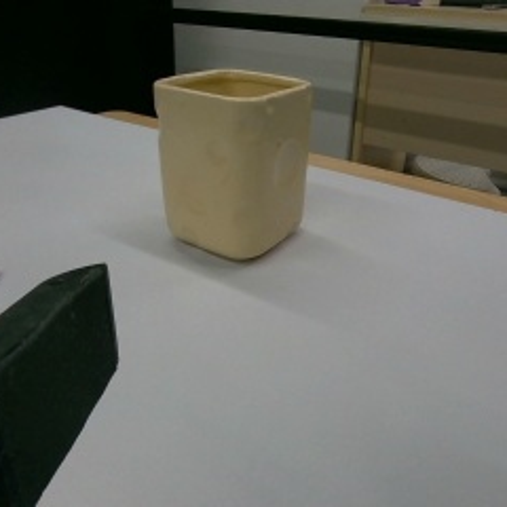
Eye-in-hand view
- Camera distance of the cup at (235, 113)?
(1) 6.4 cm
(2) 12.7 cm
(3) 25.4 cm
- 3
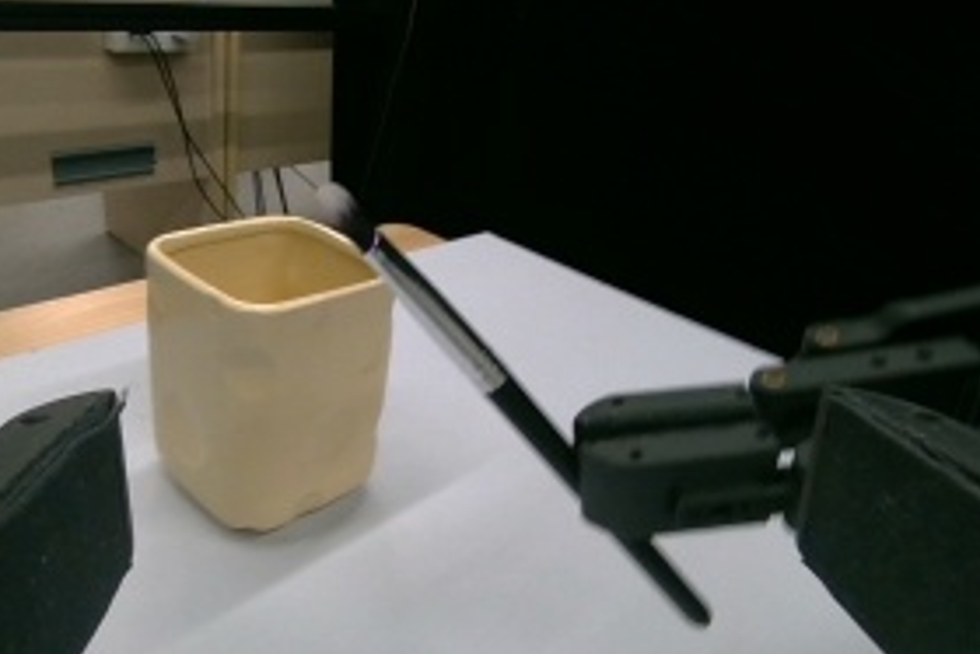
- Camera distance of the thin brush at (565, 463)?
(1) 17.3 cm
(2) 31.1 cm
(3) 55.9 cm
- 1
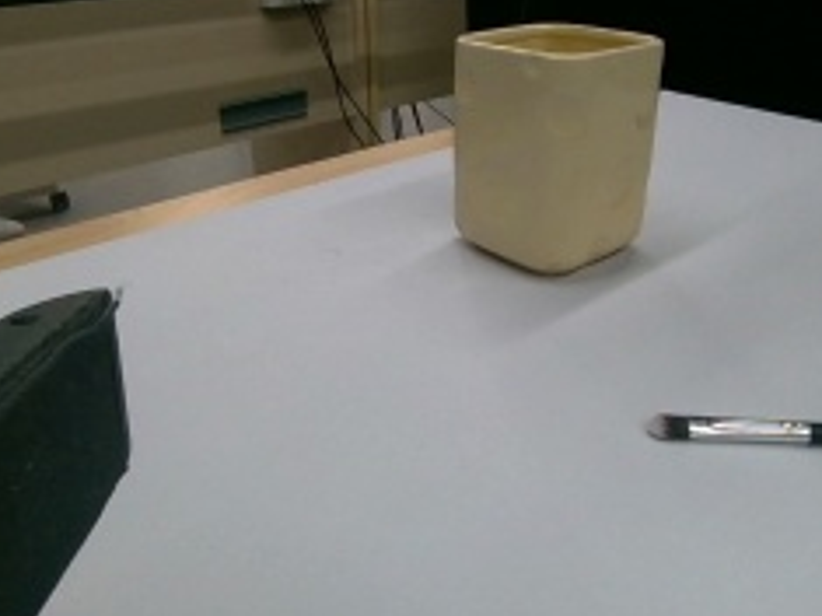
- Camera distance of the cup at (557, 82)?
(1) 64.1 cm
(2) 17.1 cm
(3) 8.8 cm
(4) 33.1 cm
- 4
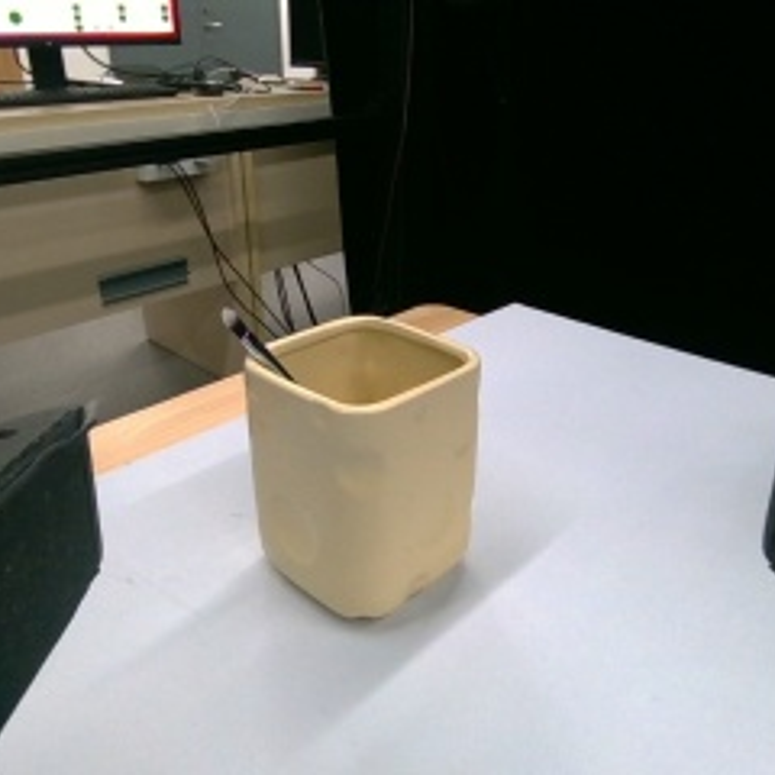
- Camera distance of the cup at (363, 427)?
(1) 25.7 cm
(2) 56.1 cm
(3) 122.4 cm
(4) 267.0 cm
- 1
